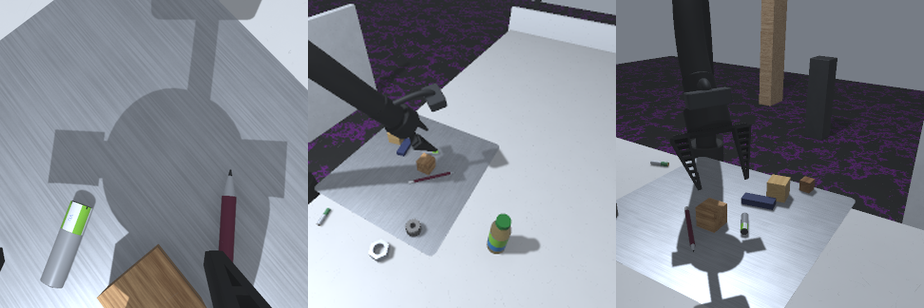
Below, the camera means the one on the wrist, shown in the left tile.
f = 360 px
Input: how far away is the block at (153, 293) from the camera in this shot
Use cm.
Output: 17.7
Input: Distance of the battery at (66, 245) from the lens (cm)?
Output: 20.7
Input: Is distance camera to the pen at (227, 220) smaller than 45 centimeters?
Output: Yep.
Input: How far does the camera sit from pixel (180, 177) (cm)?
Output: 22.8
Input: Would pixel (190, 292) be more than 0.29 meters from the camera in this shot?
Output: Nope.
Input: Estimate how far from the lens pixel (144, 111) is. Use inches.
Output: 9.3
